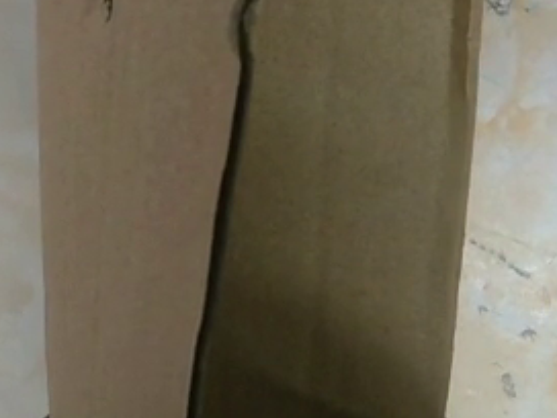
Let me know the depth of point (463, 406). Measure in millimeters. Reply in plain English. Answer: In camera coordinates, point (463, 406) has a depth of 206 mm.
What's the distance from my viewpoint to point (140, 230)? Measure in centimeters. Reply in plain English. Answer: Point (140, 230) lies at roughly 9.7 cm from the camera.
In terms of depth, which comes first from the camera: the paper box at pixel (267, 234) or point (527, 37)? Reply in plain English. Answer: In this photo, of the paper box at pixel (267, 234) and point (527, 37), the one closer to the camera is the paper box at pixel (267, 234).
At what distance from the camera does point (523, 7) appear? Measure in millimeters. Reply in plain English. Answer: Point (523, 7) is at a depth of 192 mm.
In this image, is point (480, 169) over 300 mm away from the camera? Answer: No.
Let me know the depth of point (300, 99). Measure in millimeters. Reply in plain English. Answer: The distance between the lens and point (300, 99) is 98 mm.
